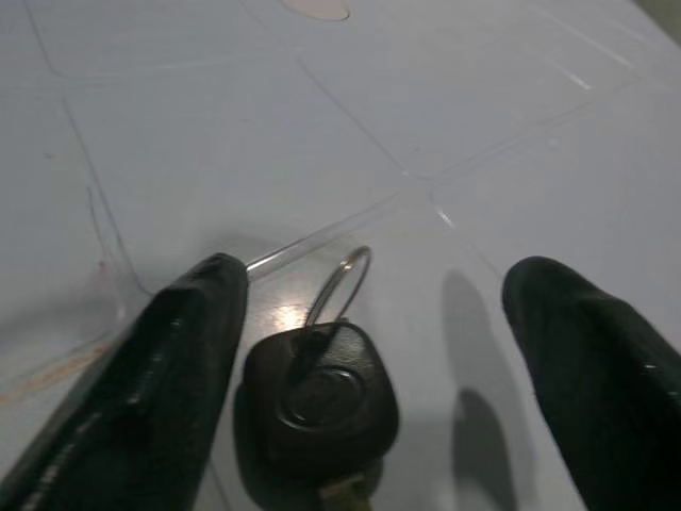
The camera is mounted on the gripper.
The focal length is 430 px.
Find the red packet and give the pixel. This photo doesn't show any red packet.
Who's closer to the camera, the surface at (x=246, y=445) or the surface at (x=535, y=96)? The surface at (x=246, y=445), I think.
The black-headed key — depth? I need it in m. Roughly 0.091 meters from the viewpoint.
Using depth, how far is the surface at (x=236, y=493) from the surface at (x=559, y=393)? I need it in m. I get 0.066 meters.
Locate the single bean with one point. I don't see any single bean in this image.
